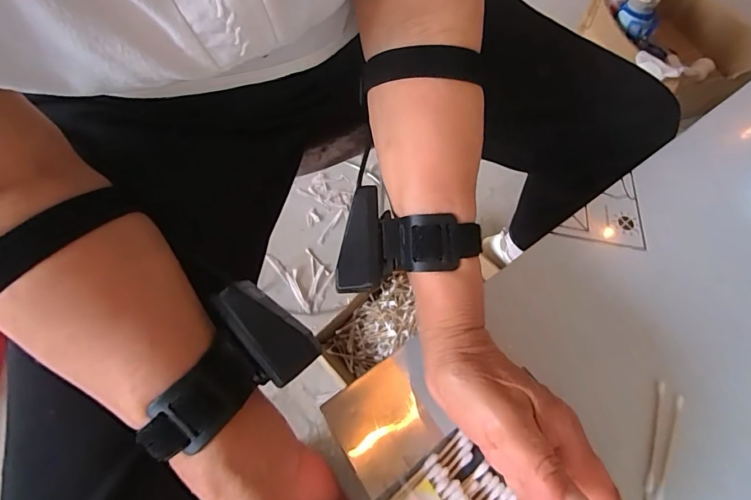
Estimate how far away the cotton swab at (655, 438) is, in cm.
28.8
